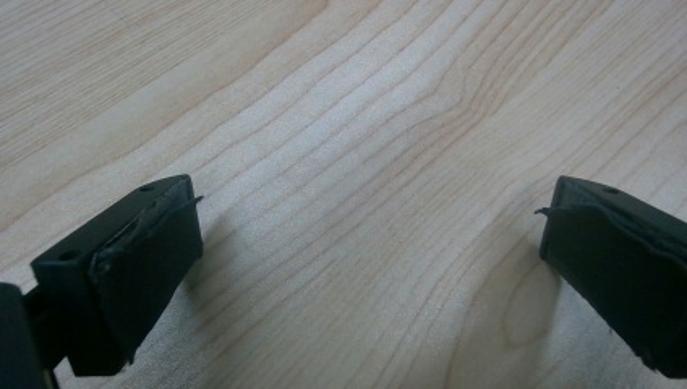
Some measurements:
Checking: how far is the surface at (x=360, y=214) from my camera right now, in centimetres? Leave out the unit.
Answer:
10.0
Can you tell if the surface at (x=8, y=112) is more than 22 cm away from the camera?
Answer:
No.
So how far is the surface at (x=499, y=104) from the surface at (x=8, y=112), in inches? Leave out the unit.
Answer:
6.2
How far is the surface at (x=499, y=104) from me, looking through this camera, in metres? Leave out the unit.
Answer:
0.115
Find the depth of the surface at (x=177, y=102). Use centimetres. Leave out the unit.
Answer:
11.4
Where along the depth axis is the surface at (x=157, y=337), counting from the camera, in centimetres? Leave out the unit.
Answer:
8.8
